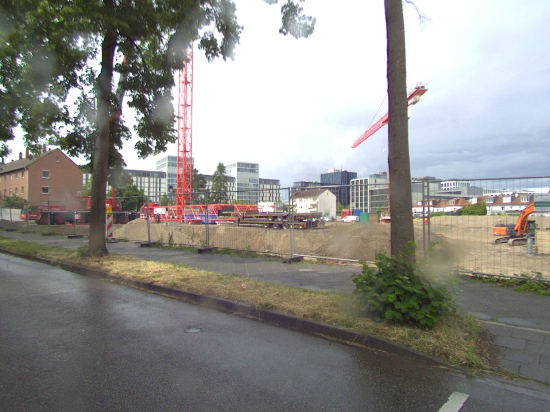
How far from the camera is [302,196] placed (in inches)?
378

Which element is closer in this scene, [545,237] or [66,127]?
[66,127]

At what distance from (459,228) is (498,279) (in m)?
77.4

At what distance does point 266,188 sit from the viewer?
1034 centimetres

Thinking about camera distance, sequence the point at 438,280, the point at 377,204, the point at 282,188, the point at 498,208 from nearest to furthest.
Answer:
1. the point at 498,208
2. the point at 377,204
3. the point at 282,188
4. the point at 438,280

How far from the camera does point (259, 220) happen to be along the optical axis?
143 ft

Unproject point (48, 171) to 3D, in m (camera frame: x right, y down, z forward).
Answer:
(-40.37, -5.97, 62.07)

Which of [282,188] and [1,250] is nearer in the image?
[282,188]

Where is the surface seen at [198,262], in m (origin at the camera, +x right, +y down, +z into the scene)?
(-2.09, 1.49, 9.84)

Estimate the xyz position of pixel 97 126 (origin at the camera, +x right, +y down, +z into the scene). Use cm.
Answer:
(-507, -220, 1007)

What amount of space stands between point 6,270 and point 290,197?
7.63 m

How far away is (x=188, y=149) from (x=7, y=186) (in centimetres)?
3507

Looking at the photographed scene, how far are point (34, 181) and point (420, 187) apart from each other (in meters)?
69.0

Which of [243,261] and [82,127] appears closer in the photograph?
[243,261]

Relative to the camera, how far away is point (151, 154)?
41.5 ft

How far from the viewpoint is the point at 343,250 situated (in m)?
32.6

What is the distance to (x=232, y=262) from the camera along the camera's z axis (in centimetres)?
976

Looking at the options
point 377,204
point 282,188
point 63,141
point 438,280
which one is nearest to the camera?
point 377,204

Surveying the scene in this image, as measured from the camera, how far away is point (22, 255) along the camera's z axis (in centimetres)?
1166

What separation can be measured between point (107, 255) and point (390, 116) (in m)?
8.40

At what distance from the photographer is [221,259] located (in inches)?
411

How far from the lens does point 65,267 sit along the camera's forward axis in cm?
952

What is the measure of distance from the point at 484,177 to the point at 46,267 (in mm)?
10656
